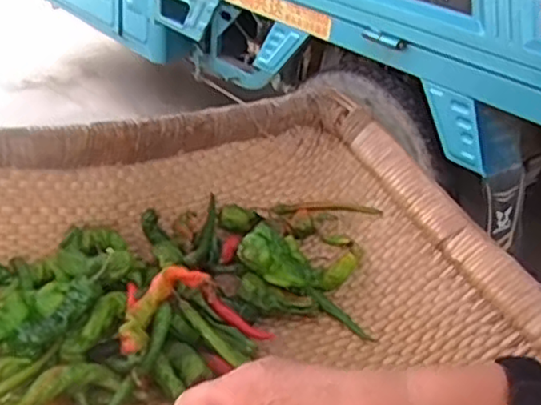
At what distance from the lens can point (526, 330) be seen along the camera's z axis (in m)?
0.54

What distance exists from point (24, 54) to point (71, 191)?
1.86 metres

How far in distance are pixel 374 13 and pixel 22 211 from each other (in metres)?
0.78

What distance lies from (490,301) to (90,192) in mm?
384

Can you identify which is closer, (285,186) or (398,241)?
(398,241)

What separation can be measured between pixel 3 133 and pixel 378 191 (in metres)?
0.36

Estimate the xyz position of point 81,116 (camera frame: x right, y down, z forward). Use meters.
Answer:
(-0.596, -0.271, 2.012)

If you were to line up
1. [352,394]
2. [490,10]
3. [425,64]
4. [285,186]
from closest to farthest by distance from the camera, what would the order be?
[352,394], [285,186], [490,10], [425,64]

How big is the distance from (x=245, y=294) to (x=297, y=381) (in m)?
0.26

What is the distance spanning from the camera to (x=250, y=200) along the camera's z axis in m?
0.72

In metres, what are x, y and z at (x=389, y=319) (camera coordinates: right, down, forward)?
(0.111, 0.109, 0.603)

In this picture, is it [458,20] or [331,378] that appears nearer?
[331,378]

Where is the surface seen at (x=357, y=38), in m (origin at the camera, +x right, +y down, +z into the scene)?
(0.162, -0.307, 1.192)

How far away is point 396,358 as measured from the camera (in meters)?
0.58

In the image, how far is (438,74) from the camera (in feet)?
3.57

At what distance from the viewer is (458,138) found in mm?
1085

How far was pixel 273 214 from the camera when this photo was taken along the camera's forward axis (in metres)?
0.70

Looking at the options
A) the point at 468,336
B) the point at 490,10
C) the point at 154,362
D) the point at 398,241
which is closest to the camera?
the point at 154,362

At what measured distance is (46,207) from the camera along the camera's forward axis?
0.61 meters

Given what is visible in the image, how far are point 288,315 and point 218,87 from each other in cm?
130.5

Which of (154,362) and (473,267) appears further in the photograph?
(473,267)

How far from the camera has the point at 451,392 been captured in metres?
0.33

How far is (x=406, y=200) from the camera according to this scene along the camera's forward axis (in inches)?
25.32
